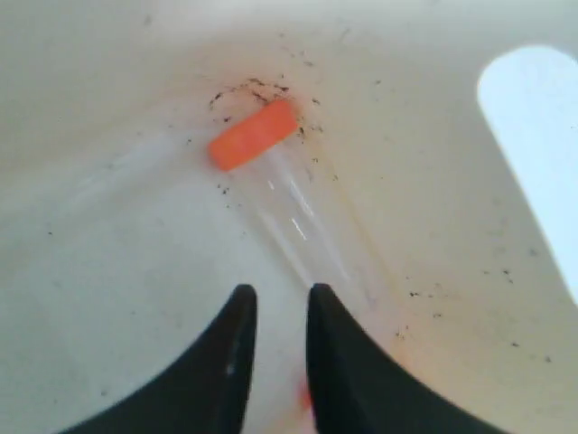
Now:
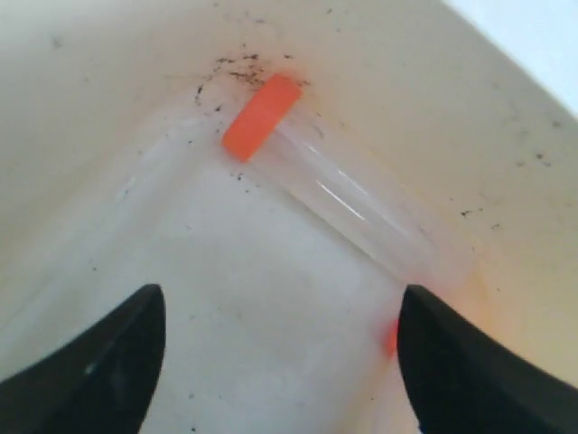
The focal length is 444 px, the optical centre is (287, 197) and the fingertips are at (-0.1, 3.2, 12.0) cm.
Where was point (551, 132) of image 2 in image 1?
[526, 258]
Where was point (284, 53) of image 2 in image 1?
[313, 97]
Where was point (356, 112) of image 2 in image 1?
[353, 171]
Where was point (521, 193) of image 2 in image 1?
[475, 297]
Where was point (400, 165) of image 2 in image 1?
[372, 232]
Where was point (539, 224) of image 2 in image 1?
[479, 327]
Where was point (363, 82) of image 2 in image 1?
[375, 150]
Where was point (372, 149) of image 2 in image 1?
[352, 209]
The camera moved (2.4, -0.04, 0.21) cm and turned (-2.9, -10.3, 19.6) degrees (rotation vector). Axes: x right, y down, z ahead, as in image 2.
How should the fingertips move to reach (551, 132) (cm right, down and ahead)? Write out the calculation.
Match in image 1: (526, 258)
Lens distortion: small
Without the rotation = (526, 258) rotated by (2.9, 10.3, -19.6) degrees = (643, 133)
Shift in x = 643 - 551 = 92 px
Pixels from centre = 643 - 287 = 356 px
Depth = (focal length · move right - pixels from centre · move ahead) / shift = (444 · 2.4 - 356 · 0.21) / 92 = (1065.6 - 74.76) / 92 = 990.84 / 92 = 10.8 cm
Right of the camera = (x - centre x) · depth / focal length = (551 - 287) · 10.8 / 444 = 6.4 cm
Down from the camera = (y - centre y) · depth / focal length = (132 - 197) · 10.8 / 444 = -1.6 cm
Offset = (right, down, depth) - fingertips = (6.4, -1.6, 10.8) - (-0.1, 3.2, 12.0) = (6.5, -4.8, -1.2) cm
Between the fingers? no
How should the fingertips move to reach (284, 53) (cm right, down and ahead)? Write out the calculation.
Match in image 1: (313, 97)
Lens distortion: small
Without the rotation = (313, 97) rotated by (2.9, 10.3, -19.6) degrees = (353, 54)
Shift in x = 353 - 284 = 69 px
Pixels from centre = 353 - 287 = 66 px
Depth = (focal length · move right - pixels from centre · move ahead) / shift = (444 · 2.4 - 66 · 0.21) / 69 = (1065.6 - 13.86) / 69 = 1051.74 / 69 = 15.2 cm
Right of the camera = (x - centre x) · depth / focal length = (284 - 287) · 15.2 / 444 = -0.1 cm
Down from the camera = (y - centre y) · depth / focal length = (53 - 197) · 15.2 / 444 = -4.9 cm
Offset = (right, down, depth) - fingertips = (-0.1, -4.9, 15.2) - (-0.1, 3.2, 12.0) = (0.0, -8.1, 3.2) cm
Between the fingers? no
